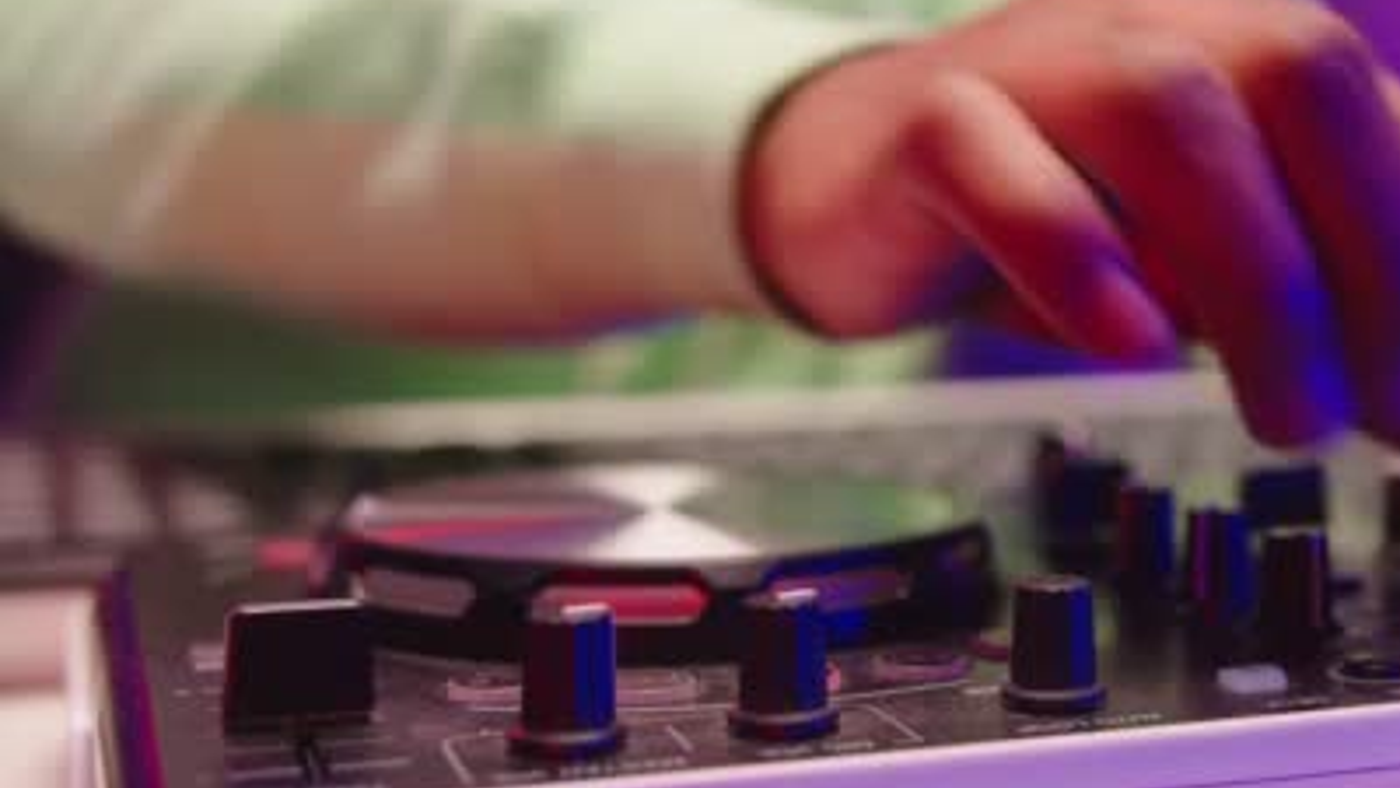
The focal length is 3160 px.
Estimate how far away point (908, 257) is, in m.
0.663
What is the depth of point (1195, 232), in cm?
59.5
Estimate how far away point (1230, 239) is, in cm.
59.3
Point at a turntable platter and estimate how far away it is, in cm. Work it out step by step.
Location: (652, 555)
Edges: (330, 555), (988, 555)
Size in pixels = 988 - 330 = 658 px
Physical size ≈ 11.8 cm
Distance from the camera = focal length · physical size / size in pixels = 3160 · 11.8 / 658 = 56.7 cm
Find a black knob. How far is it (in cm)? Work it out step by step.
Location: (568, 684)
Edges: (565, 758), (572, 607)
Size in pixels = √((572 - 565)² + (758 - 607)²) = 151 px
Physical size ≈ 2.3 cm
Distance from the camera = focal length · physical size / size in pixels = 3160 · 2.3 / 151 = 48.1 cm
